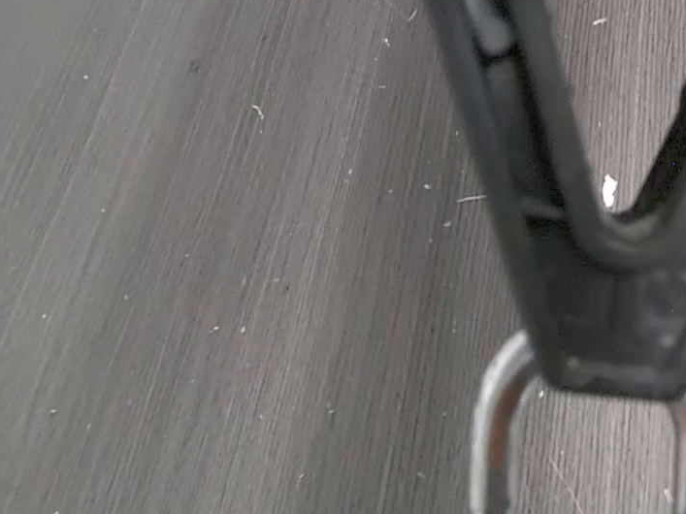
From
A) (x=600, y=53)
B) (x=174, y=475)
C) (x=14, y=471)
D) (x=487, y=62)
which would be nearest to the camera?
(x=487, y=62)

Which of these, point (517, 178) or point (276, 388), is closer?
point (517, 178)

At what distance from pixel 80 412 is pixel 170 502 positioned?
0.231ft

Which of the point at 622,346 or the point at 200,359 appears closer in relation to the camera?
the point at 622,346

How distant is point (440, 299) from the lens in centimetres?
26.4

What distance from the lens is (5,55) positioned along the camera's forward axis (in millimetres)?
514

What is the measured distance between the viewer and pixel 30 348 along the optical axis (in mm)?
381

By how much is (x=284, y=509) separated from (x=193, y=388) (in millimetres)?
72

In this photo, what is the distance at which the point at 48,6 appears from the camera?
0.517 metres

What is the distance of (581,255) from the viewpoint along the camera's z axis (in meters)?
0.058

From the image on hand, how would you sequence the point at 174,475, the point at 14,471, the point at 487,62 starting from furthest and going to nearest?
the point at 14,471, the point at 174,475, the point at 487,62

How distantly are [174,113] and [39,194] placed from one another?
0.085 m

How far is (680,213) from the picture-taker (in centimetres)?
5.3

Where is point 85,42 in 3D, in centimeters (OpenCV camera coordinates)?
(-14.0, -12.0, 47.6)

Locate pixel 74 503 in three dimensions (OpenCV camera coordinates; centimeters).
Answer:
(-10.2, 9.7, 32.4)

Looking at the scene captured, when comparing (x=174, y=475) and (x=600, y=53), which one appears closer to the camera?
(x=600, y=53)

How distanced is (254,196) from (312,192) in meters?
0.033

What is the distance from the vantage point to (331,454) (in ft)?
0.865

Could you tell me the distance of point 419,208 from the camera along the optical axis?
287 mm

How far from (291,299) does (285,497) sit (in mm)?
78

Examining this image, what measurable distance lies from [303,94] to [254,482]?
0.580 ft

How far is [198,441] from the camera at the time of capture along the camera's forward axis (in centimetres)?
30.2

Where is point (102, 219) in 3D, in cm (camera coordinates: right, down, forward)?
(-11.1, -1.7, 39.5)
